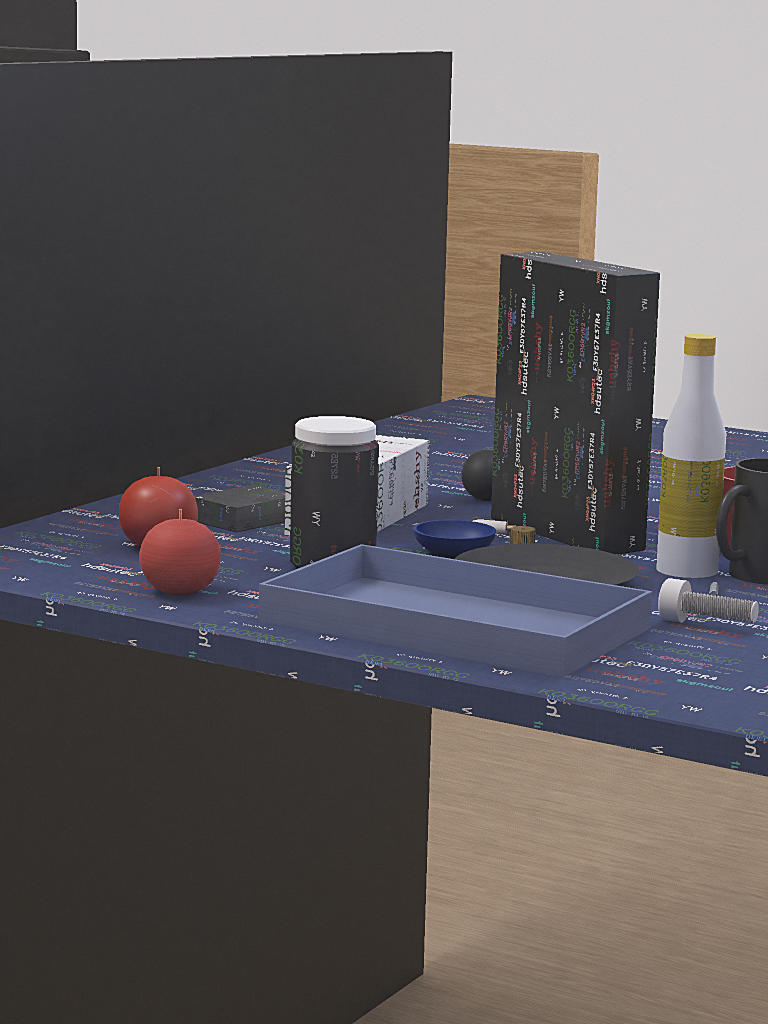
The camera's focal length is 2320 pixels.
Q: camera to the bowl at [453, 536] distance pls
A: approx. 7.7 feet
Q: What is the depth value of the mug at [746, 522]?
A: approx. 7.3 feet
Q: Length of the straight line joining the spot at [426, 537] and the jar at [332, 487]?
A: approx. 0.5 feet
Q: What is the true 3D distance from the mug at [746, 522] to the bowl at [453, 536]?
A: approx. 1.0 feet
Q: Camera distance of the jar at [332, 487]?
A: approx. 7.2 feet
Q: what depth is the spot at [646, 597] at
A: approx. 6.7 feet
